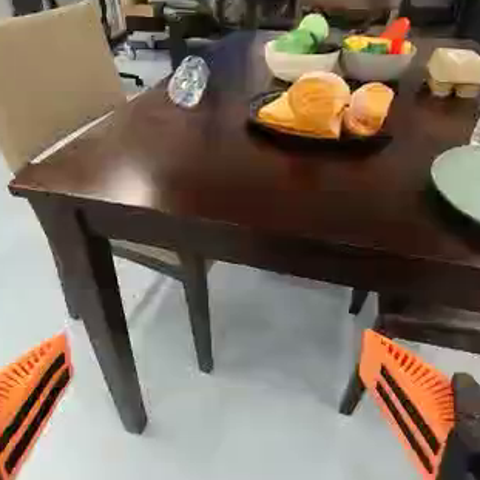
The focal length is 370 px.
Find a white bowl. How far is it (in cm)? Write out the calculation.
Location: (287, 68)
Opposite edges: (266, 59), (333, 69)
Apparent size = √((333 − 266)² + (69 − 59)²) = 68 px
Real size ≈ 14.4 cm
Depth = focal length × real size ÷ apparent size = 370 × 14.4 ÷ 68 = 78.4 cm
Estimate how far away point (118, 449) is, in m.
0.87
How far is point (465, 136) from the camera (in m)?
0.58
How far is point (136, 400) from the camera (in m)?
0.82
